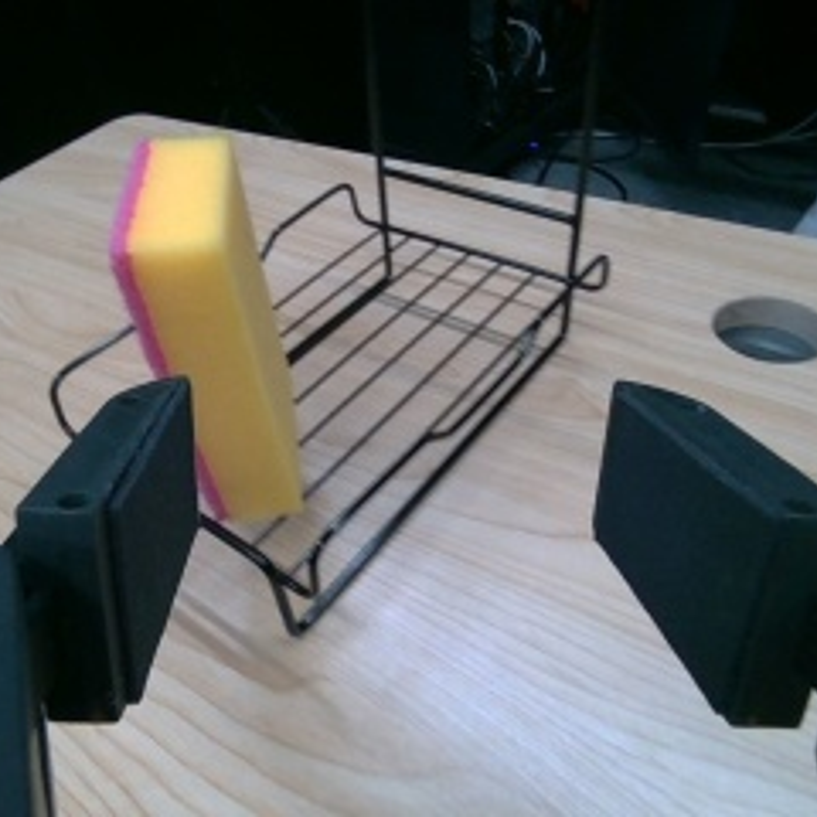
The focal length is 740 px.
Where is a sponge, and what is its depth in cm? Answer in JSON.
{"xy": [216, 325], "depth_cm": 19.5}
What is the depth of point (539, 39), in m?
1.691
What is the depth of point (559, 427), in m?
0.313
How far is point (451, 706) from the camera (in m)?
0.233
